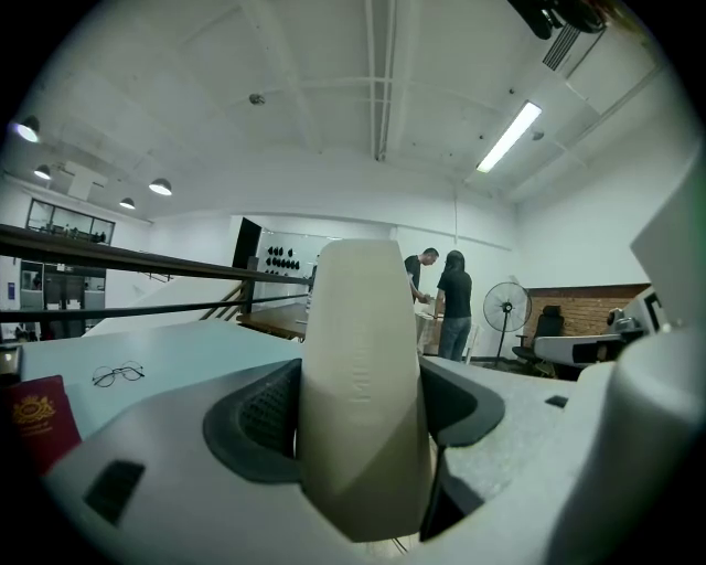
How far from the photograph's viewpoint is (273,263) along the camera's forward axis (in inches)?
176.45

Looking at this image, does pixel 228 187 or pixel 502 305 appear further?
pixel 228 187

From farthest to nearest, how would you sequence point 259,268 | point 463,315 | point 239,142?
1. point 259,268
2. point 239,142
3. point 463,315

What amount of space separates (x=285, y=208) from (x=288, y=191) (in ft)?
1.09

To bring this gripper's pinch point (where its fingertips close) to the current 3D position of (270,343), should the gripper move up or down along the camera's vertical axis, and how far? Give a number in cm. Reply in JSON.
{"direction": "down", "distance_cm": 20.2}

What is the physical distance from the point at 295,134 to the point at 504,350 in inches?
215.69

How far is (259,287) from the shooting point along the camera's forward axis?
4.20 meters

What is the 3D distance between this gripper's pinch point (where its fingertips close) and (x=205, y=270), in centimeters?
98.4

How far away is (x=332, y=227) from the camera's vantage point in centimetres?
448.4

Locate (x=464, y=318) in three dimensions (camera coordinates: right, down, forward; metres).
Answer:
(1.151, 0.409, 1.554)

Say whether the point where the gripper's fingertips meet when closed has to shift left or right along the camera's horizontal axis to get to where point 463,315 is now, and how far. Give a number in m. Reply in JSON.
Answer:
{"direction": "right", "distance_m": 1.125}

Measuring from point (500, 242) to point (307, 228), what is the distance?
457.0 cm

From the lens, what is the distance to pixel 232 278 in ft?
2.99

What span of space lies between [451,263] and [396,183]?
71.36 inches

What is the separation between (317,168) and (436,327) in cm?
326.3

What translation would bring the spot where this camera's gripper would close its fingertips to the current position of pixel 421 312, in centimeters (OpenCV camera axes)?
(100.1, 45.3, 231.0)

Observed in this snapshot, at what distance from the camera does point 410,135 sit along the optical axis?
6.595 feet

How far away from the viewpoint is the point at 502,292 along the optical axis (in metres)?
2.17

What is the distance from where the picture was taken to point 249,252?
12.882 feet

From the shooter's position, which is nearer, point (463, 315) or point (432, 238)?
point (463, 315)

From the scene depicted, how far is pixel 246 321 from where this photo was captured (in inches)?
33.71

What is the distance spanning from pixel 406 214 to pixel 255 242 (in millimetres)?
3848

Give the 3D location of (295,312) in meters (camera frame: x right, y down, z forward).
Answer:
(-0.494, 0.270, 1.296)

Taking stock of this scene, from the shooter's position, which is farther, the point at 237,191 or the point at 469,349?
the point at 237,191

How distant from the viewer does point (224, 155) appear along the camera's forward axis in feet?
8.65

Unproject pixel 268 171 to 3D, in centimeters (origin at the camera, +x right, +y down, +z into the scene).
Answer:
(-172.5, -214.4, 273.5)

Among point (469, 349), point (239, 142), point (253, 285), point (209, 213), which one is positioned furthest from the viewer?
point (209, 213)
